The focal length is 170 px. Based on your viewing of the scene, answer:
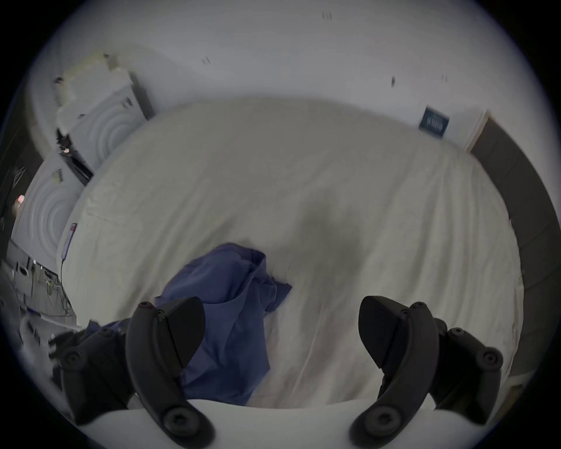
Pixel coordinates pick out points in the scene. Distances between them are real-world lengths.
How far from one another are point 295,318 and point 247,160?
12.95 inches

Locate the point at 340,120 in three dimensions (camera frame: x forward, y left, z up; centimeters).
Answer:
(46.2, -20.3, 34.7)

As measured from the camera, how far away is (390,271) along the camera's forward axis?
0.712 feet

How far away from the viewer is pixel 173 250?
0.256m

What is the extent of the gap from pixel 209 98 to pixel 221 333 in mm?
1055

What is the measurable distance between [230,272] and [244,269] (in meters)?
0.018

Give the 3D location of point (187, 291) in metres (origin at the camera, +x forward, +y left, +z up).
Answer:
(0.152, 0.100, -0.072)

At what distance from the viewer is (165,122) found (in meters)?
0.586

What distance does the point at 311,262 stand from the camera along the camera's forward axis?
235 millimetres

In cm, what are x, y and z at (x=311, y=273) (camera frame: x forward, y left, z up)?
(22.8, -4.4, -6.9)

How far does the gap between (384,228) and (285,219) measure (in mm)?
174

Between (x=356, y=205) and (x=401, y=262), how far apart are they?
0.420 ft

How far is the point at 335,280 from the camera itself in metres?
0.220

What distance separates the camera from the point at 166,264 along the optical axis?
0.243 meters

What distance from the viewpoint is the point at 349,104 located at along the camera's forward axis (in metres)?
0.581

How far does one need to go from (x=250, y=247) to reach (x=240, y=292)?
89 mm

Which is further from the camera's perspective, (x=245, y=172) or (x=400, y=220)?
(x=245, y=172)

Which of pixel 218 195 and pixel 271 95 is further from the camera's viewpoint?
pixel 271 95

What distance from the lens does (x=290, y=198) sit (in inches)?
11.60

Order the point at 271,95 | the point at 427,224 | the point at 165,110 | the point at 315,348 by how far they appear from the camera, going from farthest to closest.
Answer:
the point at 165,110
the point at 271,95
the point at 427,224
the point at 315,348

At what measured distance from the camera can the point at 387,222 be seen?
25.8 cm

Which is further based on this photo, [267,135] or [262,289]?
[267,135]

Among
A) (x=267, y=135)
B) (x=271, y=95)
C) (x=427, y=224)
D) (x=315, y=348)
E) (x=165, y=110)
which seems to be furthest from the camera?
(x=165, y=110)
